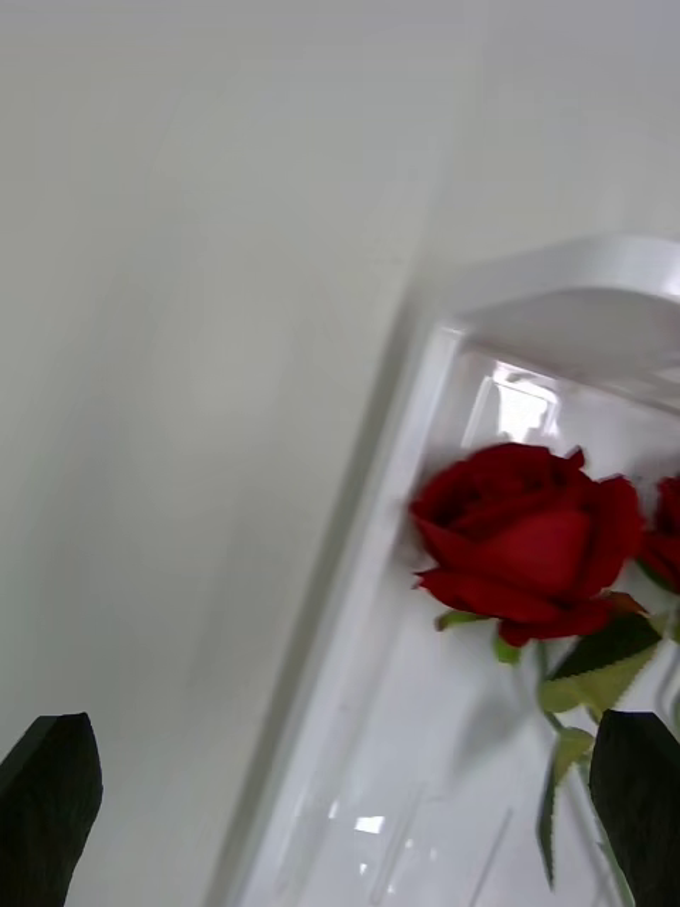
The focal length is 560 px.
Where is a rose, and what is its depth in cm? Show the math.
Location: (524, 546)
Endpoints: (432, 476), (605, 587)
Size in the image = √((605 − 432)² + (587 − 476)²) = 206 px
Real size ≈ 7.5 cm
Depth = focal length × real size ÷ size in the image = 560 × 7.5 ÷ 206 = 20.4 cm
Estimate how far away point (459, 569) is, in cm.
20.3
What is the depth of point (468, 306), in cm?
20.4
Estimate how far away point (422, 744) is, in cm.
27.1
